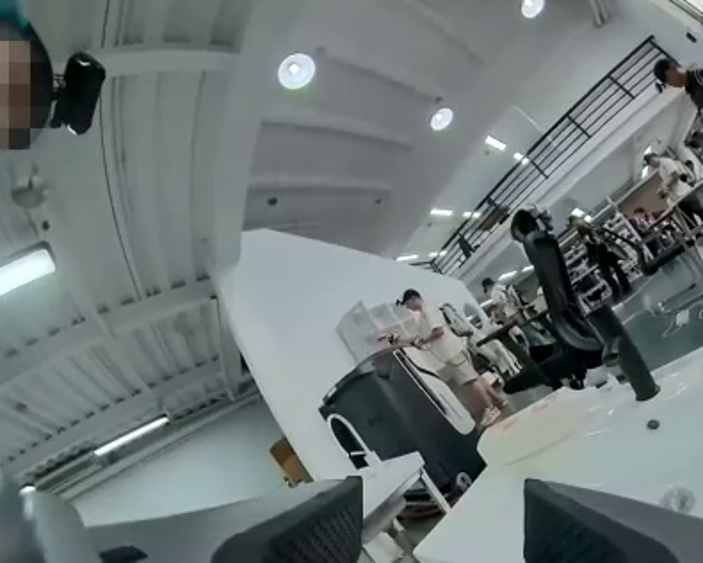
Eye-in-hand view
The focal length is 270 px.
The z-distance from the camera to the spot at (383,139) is 642.1 cm.
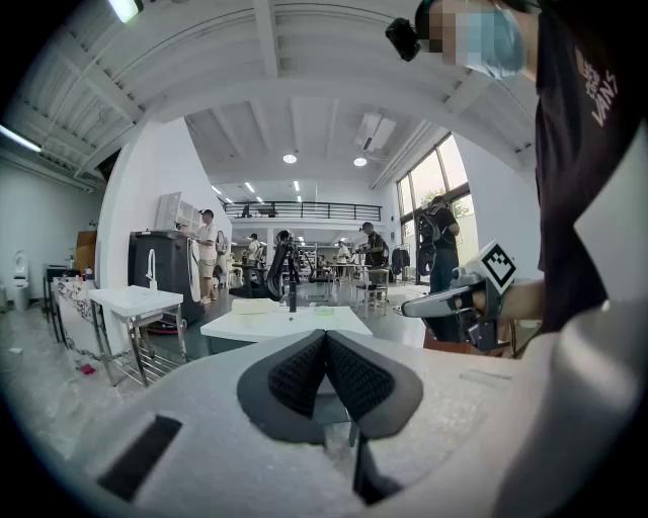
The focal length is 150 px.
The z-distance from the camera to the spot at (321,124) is 470.0 cm.
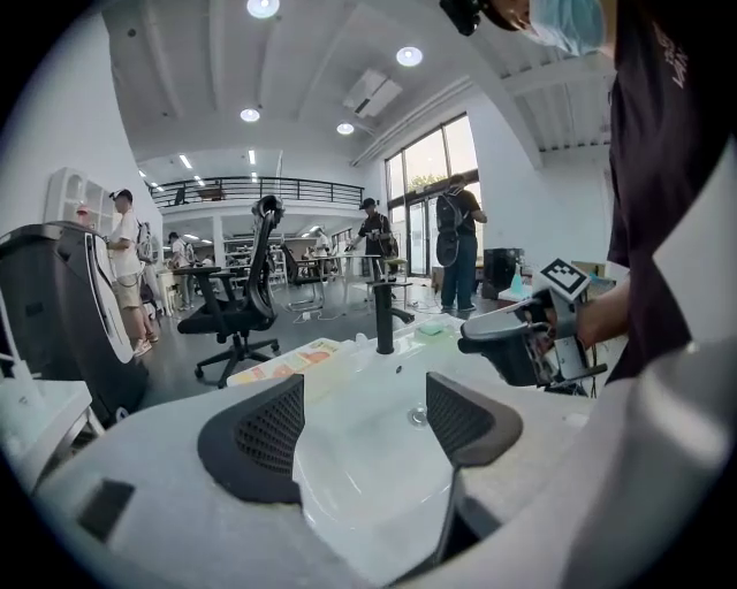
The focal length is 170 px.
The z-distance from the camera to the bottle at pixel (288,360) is 28.8 cm.
